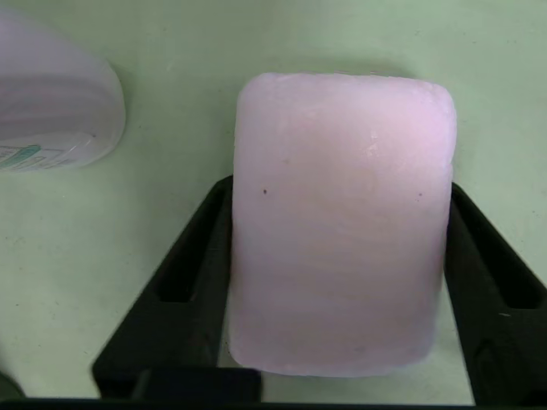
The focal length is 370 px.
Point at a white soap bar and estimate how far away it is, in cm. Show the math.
Position in the image: (344, 148)
Edge pixels: (334, 376), (348, 75)
Apparent size = sqrt((348 - 334)**2 + (376 - 75)**2) = 301 px
True size ~ 8.6 cm
Distance from the camera = focal length * true size / apparent size = 370 * 8.6 / 301 = 10.6 cm
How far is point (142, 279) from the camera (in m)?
0.126
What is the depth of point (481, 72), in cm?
11.6
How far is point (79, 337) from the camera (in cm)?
12.9
